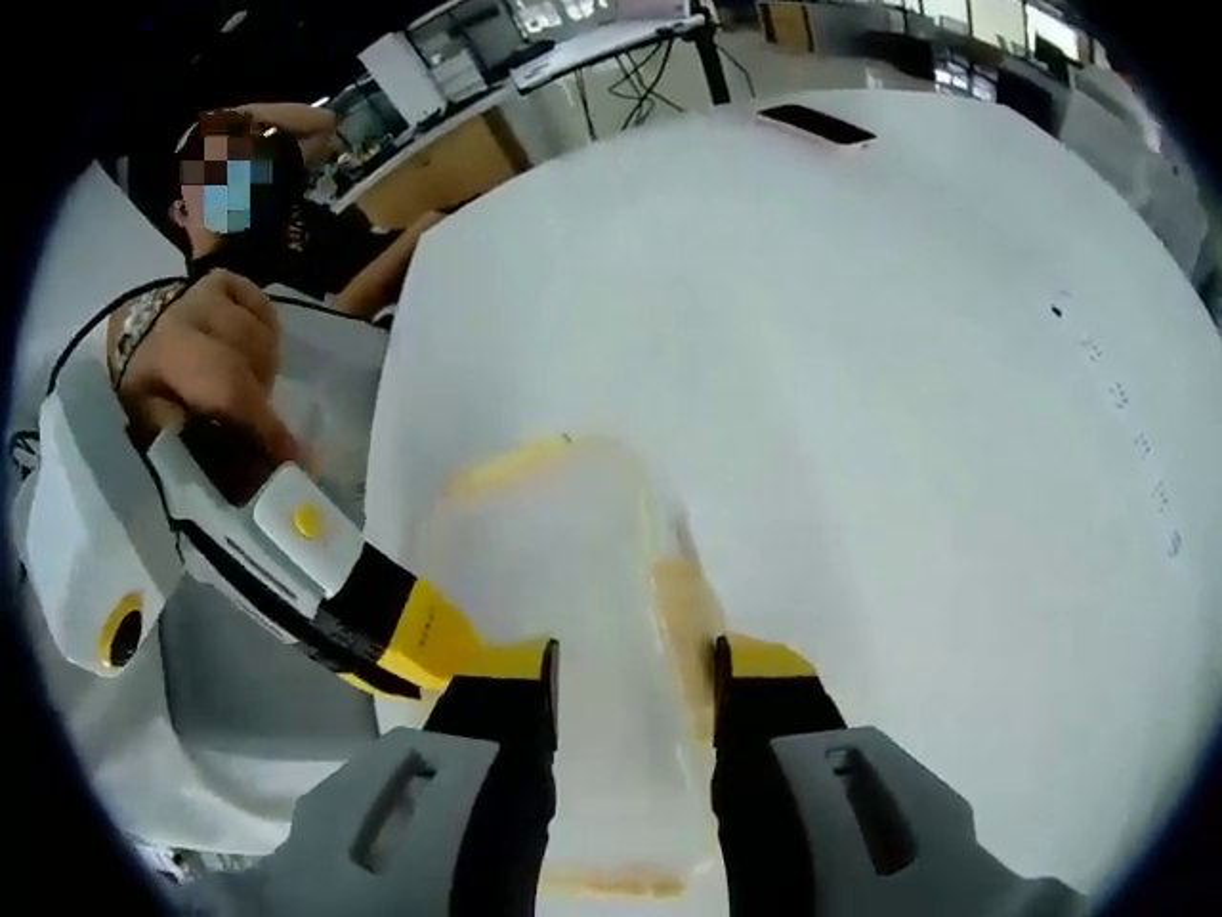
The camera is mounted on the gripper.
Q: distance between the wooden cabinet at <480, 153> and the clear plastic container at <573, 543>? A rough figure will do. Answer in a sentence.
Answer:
My estimate is 1873 mm.
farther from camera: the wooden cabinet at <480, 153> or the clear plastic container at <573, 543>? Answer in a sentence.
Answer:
The wooden cabinet is farther.
